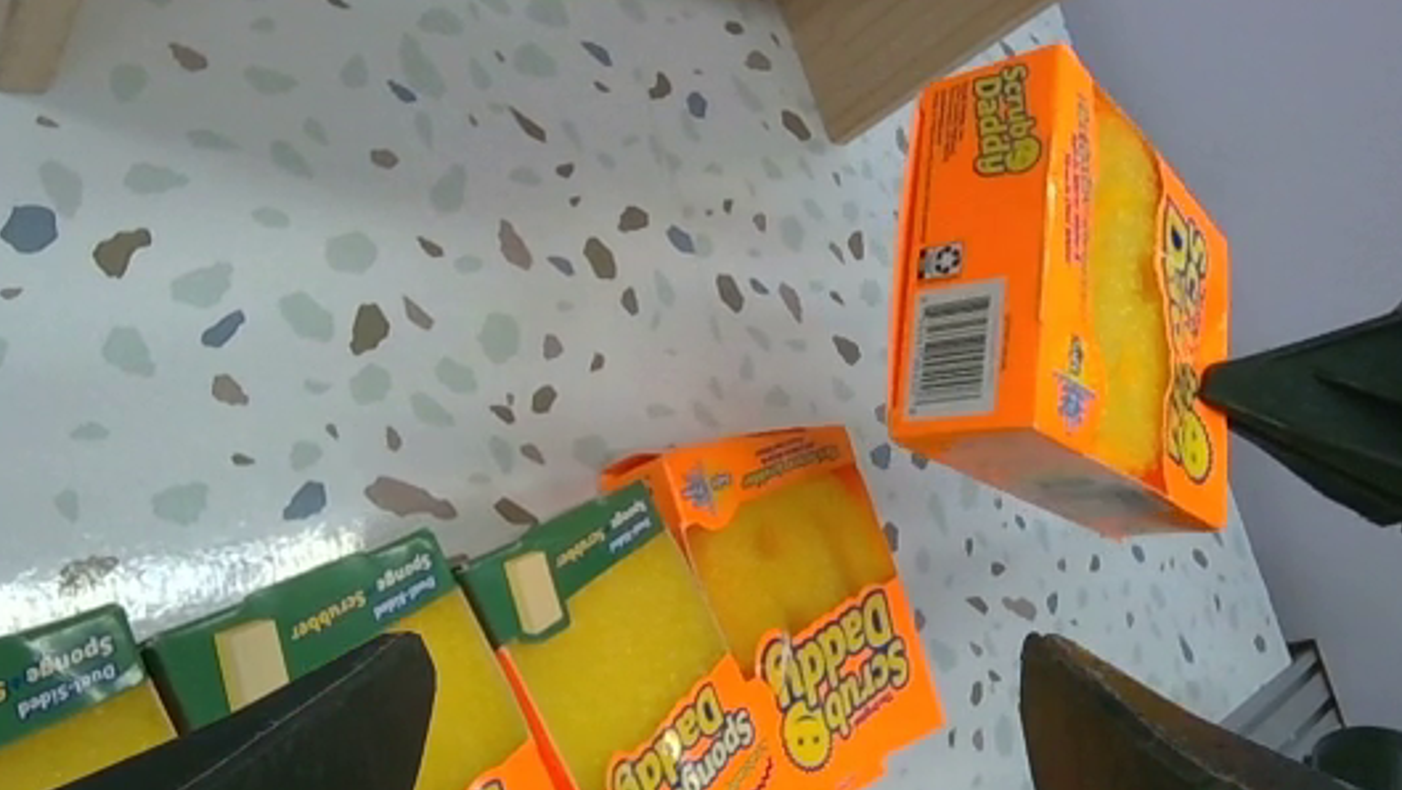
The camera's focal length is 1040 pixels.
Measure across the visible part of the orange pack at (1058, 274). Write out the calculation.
True span ≈ 13.0 cm
Opposite edges: (1058, 46), (1058, 512)
Span in pixels = 512 - 46 = 466 px
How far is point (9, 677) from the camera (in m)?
0.197
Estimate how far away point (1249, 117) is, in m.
0.802
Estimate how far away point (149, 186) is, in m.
0.308
